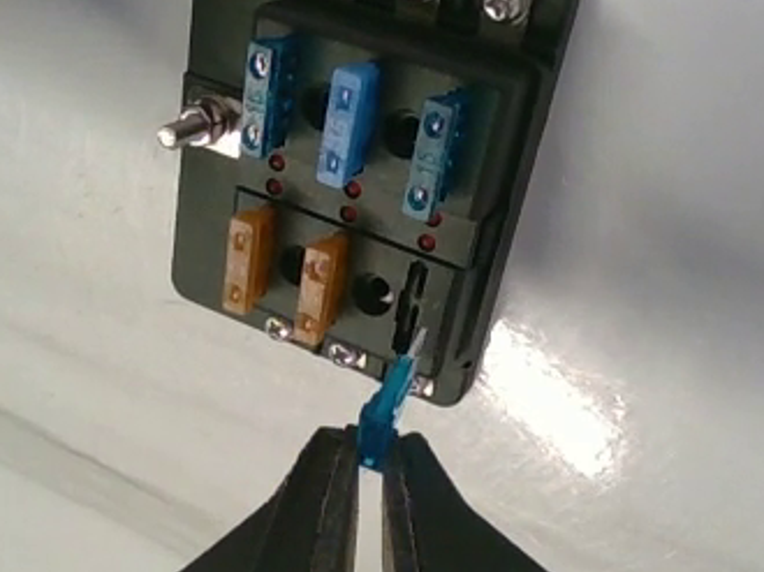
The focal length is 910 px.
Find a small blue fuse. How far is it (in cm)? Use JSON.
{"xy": [269, 54], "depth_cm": 14.4}
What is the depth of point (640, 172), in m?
0.154
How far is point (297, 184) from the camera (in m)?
0.162
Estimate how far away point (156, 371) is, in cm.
22.5
